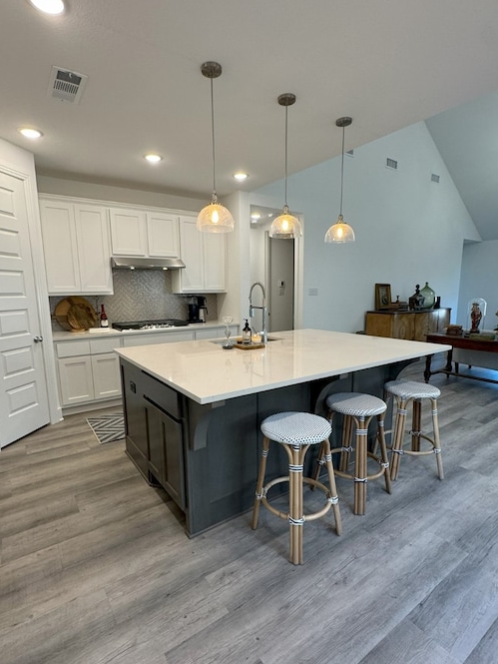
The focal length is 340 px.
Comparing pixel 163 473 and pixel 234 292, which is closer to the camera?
pixel 163 473

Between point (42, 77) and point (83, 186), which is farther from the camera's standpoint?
point (83, 186)

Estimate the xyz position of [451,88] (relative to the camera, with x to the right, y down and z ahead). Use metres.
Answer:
(1.34, -1.60, 2.35)

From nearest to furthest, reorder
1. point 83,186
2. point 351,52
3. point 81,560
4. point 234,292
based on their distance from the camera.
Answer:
point 81,560 < point 351,52 < point 83,186 < point 234,292

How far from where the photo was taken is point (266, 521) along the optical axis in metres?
1.92

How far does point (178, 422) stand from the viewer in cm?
177

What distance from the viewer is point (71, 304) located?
12.8 feet

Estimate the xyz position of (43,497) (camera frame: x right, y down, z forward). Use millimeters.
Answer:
(-1366, 1106, 2146)

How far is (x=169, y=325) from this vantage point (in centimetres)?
434

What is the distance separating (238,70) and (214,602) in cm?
283

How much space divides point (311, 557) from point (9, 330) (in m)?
2.97

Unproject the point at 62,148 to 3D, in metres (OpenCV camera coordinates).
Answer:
(-1.70, -1.65, 3.09)

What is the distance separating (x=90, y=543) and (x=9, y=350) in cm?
197

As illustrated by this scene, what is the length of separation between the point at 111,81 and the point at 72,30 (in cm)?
42

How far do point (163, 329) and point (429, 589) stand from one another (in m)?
3.36

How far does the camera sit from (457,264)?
8081 millimetres

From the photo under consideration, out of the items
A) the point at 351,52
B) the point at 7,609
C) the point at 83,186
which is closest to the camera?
the point at 7,609

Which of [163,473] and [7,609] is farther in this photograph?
[163,473]

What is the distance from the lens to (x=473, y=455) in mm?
2717

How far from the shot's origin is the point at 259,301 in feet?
21.3

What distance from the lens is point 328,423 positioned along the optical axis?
176cm

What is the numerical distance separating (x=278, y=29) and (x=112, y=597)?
2838mm

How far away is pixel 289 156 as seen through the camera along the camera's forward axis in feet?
11.3
